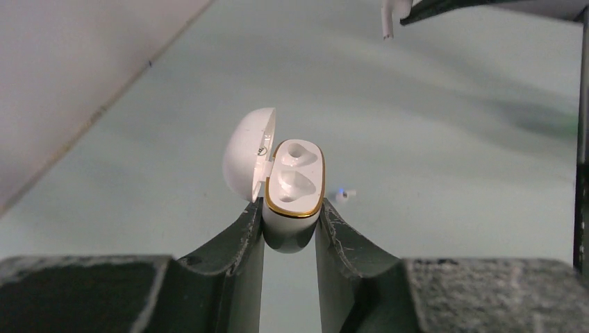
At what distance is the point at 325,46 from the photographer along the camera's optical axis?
560mm

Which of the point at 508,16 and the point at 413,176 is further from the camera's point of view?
the point at 508,16

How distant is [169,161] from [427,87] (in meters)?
0.432

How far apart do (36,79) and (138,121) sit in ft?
0.459

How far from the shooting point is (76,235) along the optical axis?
1.315 ft

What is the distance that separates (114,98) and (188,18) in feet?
0.789

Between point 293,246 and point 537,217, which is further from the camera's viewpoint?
point 537,217

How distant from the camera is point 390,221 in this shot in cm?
38.7

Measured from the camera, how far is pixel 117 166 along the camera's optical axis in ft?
1.487

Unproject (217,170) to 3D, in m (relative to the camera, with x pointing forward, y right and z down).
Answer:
(0.439, -0.116, 0.005)

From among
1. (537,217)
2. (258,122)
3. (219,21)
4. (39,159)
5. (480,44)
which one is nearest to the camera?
(258,122)

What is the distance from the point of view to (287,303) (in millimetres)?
345

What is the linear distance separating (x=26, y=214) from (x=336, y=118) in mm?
474

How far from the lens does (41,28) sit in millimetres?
409

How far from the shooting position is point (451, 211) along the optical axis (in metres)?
0.389

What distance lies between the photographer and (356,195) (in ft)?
1.337

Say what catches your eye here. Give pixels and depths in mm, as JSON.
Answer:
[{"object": "white charging case", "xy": [294, 184], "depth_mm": 120}]

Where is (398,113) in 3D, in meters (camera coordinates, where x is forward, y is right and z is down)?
(0.474, 0.162, -0.085)
